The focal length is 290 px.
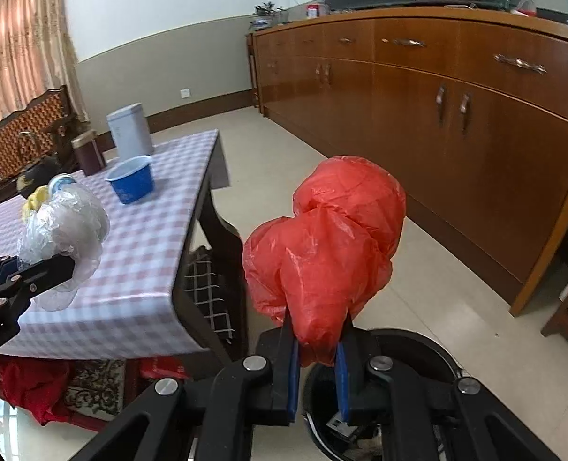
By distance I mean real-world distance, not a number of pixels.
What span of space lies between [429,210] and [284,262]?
0.93 metres

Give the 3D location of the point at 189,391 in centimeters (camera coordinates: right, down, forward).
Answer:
(-2.7, 4.3, 6.7)

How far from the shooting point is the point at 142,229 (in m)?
0.35

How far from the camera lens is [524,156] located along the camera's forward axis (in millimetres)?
476

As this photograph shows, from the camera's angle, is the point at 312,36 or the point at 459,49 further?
the point at 312,36

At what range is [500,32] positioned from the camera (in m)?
0.39

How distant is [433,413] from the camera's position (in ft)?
0.18

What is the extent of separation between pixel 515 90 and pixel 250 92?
8.552 ft

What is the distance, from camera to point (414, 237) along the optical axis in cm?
93.2

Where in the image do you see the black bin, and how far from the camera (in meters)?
(428, 359), 0.396 meters

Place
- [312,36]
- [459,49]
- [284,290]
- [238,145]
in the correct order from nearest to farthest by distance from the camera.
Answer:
[284,290] → [459,49] → [312,36] → [238,145]

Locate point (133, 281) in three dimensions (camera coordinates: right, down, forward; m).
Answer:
(-0.162, 0.053, 0.275)

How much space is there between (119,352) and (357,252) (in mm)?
338

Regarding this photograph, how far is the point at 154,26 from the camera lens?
194.3 cm

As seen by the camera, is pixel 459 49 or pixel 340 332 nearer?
pixel 340 332

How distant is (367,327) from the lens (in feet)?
2.26

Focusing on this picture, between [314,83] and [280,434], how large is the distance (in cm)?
146.2

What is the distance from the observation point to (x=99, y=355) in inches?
11.73
